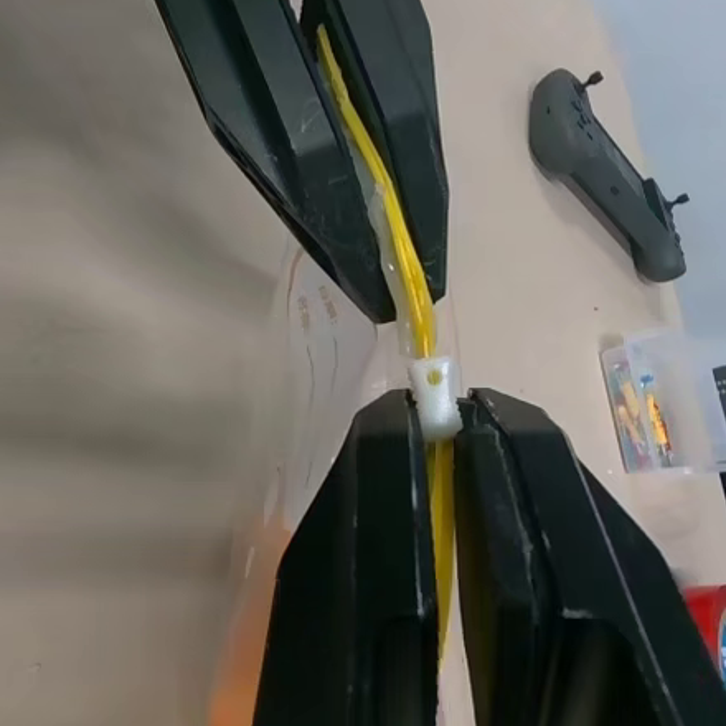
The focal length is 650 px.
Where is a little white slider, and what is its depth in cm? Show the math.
Position in the image: (433, 398)
Opposite edges: (431, 359), (444, 439)
Span in the image = √((444 − 431)² + (439 − 359)²) = 81 px
Actual span ≈ 1.1 cm
Distance = focal length × actual span ÷ span in the image = 650 × 1.1 ÷ 81 = 8.8 cm
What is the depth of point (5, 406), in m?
0.16
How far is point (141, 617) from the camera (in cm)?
16.7
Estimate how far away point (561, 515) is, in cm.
6.5
